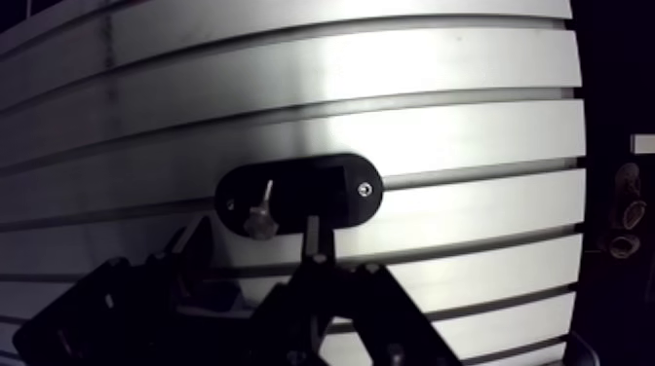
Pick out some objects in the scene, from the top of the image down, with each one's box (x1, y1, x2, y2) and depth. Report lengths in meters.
- black oval lock plate: [214, 154, 383, 237], 0.220 m
- metal key: [244, 180, 279, 240], 0.184 m

